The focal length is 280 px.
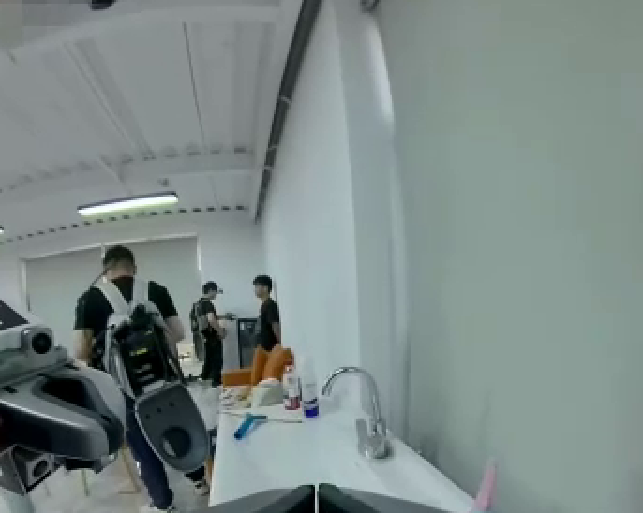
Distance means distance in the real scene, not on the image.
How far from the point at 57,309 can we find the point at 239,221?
299.5 cm

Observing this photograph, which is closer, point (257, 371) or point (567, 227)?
point (567, 227)

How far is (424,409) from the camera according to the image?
0.804 metres

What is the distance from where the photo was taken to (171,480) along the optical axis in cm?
139.2

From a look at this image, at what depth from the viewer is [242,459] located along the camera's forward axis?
0.662 m

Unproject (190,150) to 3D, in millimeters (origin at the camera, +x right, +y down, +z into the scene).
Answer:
(-1313, -1137, 2834)

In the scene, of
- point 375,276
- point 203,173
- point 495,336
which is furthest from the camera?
point 203,173

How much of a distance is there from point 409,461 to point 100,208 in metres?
3.593

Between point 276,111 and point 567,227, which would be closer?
point 567,227

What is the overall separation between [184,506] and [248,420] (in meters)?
1.082

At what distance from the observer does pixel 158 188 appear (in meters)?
3.339

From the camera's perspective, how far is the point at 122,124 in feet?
7.070

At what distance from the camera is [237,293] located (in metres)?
3.935

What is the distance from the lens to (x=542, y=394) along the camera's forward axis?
437 mm

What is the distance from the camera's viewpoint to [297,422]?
892mm

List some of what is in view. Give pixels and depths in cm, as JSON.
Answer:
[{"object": "chrome faucet", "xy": [372, 442], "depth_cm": 57.8}]

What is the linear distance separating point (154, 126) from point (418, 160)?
2.389 meters

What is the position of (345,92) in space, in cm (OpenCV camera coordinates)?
(8.9, -62.5, 106.8)
